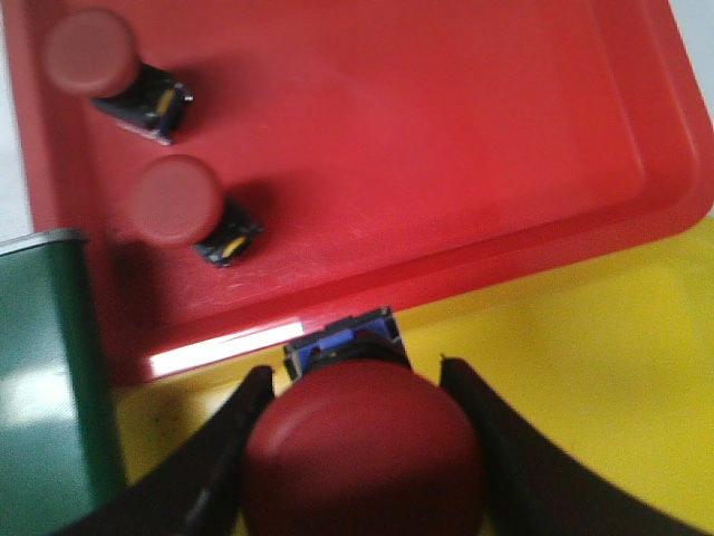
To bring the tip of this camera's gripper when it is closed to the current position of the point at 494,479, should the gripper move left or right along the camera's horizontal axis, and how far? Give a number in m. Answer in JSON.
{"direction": "right", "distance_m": 0.017}

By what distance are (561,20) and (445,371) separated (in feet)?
0.878

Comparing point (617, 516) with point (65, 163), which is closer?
point (617, 516)

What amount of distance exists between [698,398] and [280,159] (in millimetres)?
248

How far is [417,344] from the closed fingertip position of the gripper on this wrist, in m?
0.172

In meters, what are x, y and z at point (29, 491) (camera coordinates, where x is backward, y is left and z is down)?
(-0.216, 0.126, 0.092)

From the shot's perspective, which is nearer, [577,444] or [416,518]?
[416,518]

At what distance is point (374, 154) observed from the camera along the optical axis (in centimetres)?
29.7

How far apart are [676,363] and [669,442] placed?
0.130ft

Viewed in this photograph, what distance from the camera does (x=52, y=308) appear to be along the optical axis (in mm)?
221

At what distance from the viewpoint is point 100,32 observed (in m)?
0.230

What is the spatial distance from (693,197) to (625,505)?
25.0 cm

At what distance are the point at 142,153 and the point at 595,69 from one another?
24.8 cm

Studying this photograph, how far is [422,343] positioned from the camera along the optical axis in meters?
0.286

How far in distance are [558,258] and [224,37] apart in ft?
0.696

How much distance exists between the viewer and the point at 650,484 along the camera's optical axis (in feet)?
0.909

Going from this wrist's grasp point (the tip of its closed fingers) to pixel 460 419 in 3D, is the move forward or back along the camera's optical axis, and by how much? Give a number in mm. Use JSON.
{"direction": "back", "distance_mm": 31}

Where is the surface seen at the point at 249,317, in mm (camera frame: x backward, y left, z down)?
(-262, 50, 30)

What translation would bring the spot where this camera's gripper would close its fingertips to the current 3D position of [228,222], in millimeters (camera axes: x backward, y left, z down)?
(-130, 59, -46)

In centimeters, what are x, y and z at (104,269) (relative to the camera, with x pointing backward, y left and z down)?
(-27.5, 12.4, 0.7)

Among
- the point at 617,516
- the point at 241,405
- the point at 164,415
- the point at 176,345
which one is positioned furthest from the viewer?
the point at 164,415

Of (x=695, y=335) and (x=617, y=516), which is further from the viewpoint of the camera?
(x=695, y=335)

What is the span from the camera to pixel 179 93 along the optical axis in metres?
0.273

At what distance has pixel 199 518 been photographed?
0.064 m

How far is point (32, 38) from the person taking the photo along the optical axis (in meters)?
0.280

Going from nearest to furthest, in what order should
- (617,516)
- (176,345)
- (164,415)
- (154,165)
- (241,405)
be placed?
(617,516)
(241,405)
(154,165)
(176,345)
(164,415)

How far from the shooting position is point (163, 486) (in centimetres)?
7.2
